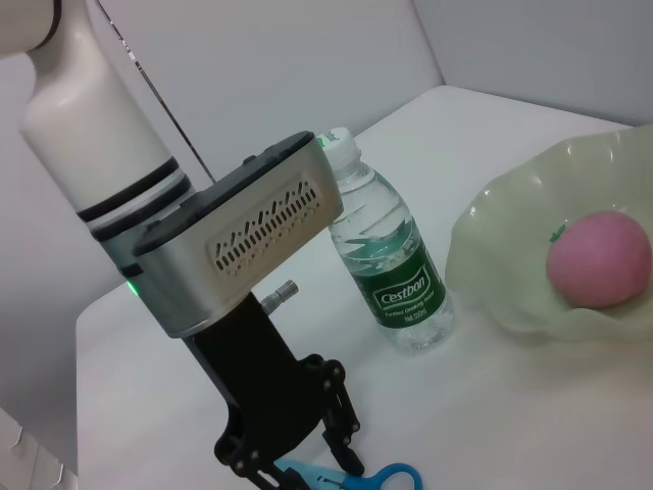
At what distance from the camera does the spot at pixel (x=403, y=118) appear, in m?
~0.857 meters
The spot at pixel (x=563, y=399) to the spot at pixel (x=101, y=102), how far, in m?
~0.316 meters
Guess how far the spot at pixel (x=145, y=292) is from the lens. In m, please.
~0.305 meters
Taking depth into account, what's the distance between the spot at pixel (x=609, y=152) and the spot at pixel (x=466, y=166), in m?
~0.196 meters
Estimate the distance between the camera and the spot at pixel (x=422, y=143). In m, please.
~0.768 meters
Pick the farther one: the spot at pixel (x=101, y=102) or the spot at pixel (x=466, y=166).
The spot at pixel (x=466, y=166)
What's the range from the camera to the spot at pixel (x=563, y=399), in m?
~0.386 meters
